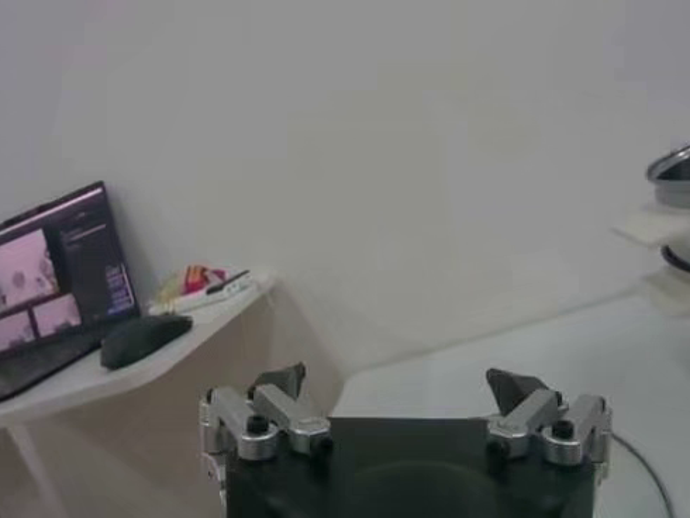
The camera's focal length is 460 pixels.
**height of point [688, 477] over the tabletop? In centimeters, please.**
0 cm

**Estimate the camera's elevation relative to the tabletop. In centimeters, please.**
33 cm

